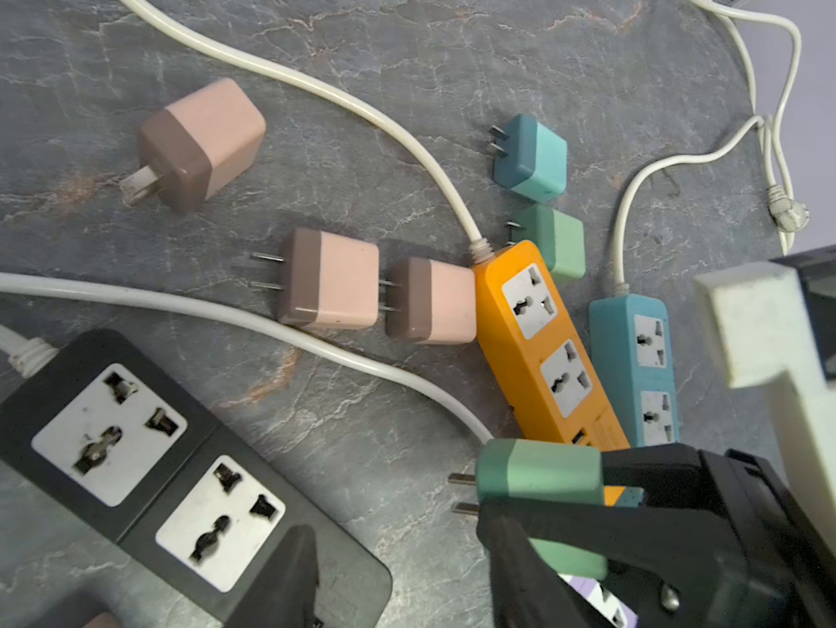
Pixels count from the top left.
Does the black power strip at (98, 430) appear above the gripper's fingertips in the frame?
Yes.

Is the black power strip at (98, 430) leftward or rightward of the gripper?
Left.

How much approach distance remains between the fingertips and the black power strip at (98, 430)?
Roughly 5.4 cm.

